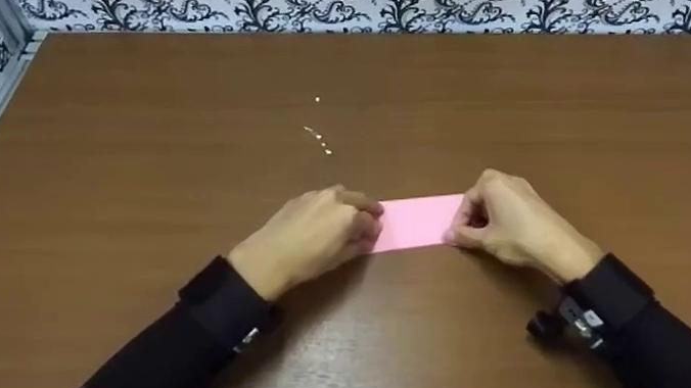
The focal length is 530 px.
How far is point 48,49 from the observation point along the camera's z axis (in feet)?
2.715

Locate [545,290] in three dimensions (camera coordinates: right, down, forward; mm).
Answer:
(219, 104, 600)

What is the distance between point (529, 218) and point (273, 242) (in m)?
0.257

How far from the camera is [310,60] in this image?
0.838 m

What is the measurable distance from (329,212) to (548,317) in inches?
9.66

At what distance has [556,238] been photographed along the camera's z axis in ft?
1.736

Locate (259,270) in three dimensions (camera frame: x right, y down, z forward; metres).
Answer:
(-0.078, 0.069, 0.501)

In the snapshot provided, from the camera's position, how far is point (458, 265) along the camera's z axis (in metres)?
0.619

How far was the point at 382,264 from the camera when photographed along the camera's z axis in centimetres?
62.4

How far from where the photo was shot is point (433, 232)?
2.113ft

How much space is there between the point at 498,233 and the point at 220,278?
0.286 meters

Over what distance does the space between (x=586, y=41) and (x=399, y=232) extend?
19.71 inches

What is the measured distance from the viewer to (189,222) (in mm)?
718

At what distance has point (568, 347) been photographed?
54.8cm

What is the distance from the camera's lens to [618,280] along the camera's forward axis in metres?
0.498

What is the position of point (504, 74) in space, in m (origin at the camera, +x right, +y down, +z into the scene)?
(0.250, -0.186, 0.820)
